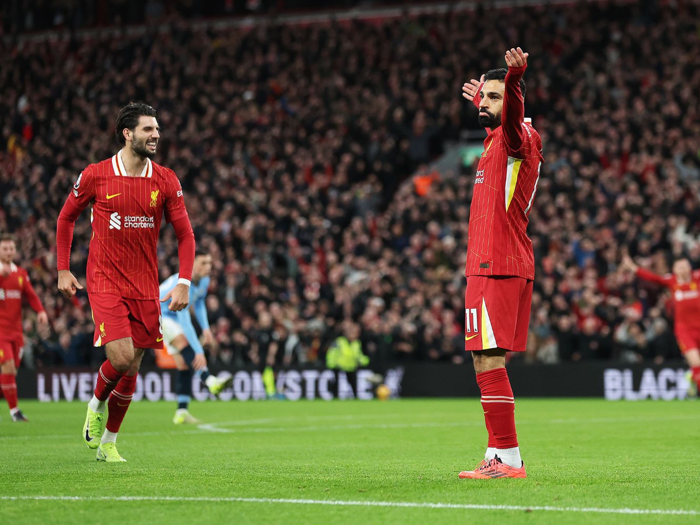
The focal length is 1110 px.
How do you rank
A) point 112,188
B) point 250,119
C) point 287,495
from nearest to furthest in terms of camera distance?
1. point 287,495
2. point 112,188
3. point 250,119

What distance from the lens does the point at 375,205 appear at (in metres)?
28.2

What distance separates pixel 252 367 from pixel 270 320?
1259 mm

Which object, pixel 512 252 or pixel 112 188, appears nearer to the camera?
pixel 512 252

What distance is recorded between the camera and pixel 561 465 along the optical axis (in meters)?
8.56

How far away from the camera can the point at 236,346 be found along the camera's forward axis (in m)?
25.2

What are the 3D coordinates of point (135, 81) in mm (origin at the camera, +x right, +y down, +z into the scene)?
(-6449, -5462, 33533)

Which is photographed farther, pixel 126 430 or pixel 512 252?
pixel 126 430

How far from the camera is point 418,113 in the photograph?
29484 millimetres

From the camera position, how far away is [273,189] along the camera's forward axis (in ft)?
94.1

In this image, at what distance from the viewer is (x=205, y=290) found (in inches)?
611

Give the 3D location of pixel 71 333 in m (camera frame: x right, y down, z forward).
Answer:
(-6.55, 1.67, 26.22)

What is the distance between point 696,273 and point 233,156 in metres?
14.4

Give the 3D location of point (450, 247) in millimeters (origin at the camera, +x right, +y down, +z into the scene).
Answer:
(2263, -348, 24932)

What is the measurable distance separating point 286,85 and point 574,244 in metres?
11.6

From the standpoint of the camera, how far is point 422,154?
29.6 metres

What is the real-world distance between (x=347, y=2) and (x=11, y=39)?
38.5 feet

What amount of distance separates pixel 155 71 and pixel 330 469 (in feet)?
88.5

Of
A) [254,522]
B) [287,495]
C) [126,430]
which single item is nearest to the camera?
[254,522]

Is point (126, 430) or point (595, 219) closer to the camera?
point (126, 430)

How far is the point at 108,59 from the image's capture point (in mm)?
34981

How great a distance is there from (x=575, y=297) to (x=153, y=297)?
1576 centimetres

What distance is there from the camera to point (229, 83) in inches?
1280
